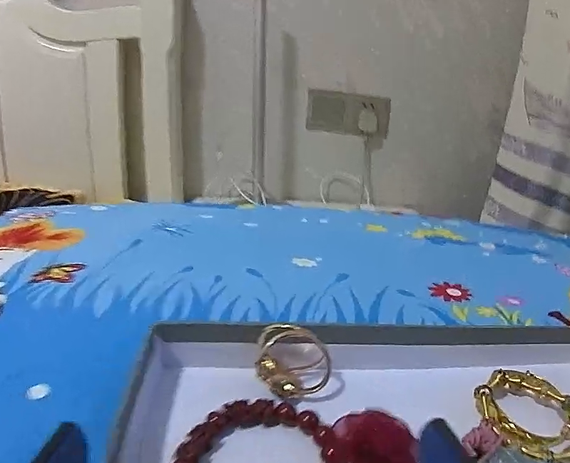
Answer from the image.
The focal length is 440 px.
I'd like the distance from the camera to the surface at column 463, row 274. roughly 14.9 inches
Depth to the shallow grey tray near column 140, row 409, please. roughly 7.3 inches
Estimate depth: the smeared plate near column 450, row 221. I can't spot any smeared plate.
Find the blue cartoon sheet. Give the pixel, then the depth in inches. column 182, row 266, 14.0 inches
